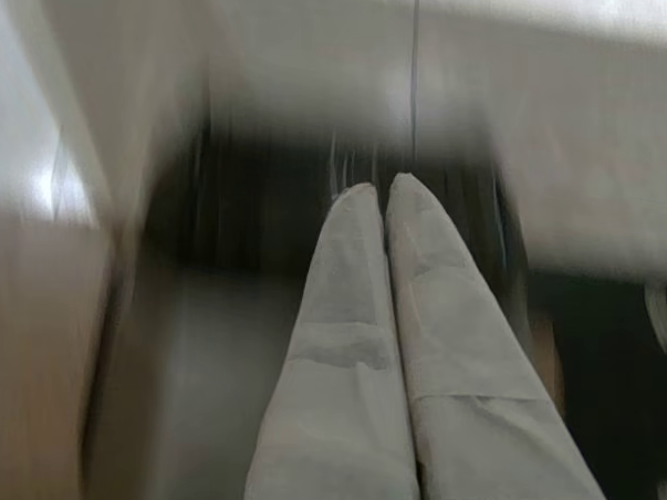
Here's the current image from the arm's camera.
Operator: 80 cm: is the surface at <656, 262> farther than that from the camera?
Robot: Yep
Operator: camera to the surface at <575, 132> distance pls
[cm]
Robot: 139.0 cm
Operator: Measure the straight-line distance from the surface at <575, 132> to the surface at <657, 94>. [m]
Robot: 0.209 m
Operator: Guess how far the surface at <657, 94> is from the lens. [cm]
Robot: 144.7 cm
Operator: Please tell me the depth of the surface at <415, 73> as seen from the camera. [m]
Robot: 1.373 m
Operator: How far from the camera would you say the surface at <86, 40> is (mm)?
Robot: 851 mm
